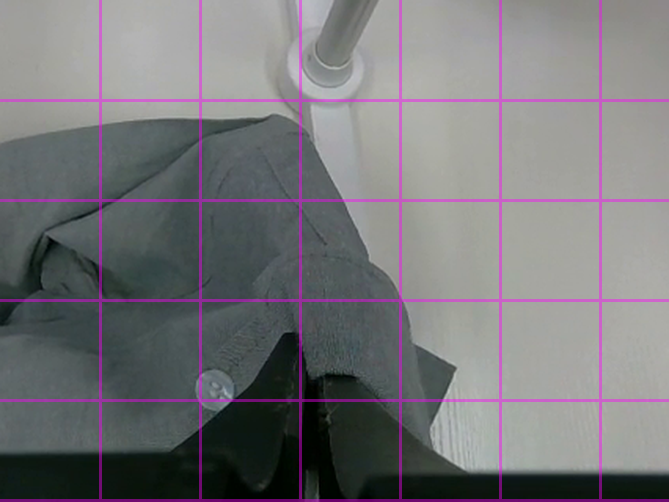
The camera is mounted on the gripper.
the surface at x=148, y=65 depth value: 432 millimeters
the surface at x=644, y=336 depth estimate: 461 millimeters
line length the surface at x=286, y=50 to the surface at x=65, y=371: 259 millimeters
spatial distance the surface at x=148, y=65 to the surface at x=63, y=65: 58 millimeters
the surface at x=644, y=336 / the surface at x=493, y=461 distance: 151 millimeters
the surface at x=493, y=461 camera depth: 421 millimeters
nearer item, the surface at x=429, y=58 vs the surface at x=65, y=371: the surface at x=65, y=371
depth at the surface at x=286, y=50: 428 millimeters
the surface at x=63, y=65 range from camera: 420 millimeters
